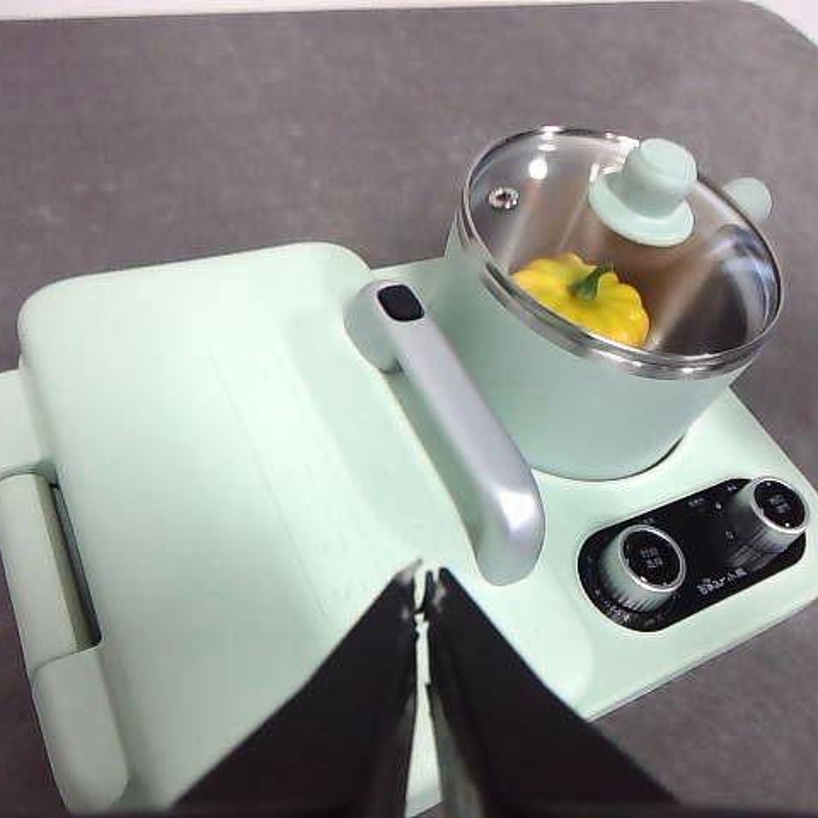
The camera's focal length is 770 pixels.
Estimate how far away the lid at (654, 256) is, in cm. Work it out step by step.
Real size: about 15.4 cm
Opposite edges: (464, 199), (781, 294)
Size in the image = sqrt((781 - 464)^2 + (294 - 199)^2) = 331 px
Distance = focal length * real size / size in the image = 770 * 15.4 / 331 = 35.8 cm
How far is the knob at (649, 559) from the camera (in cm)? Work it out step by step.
Real size: about 3.7 cm
Opposite edges: (612, 597), (670, 539)
Size in the image = sqrt((670 - 612)^2 + (597 - 539)^2) = 82 px
Distance = focal length * real size / size in the image = 770 * 3.7 / 82 = 34.7 cm
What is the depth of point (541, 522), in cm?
28.1
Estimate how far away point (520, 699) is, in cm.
8.2
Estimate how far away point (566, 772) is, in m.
0.070
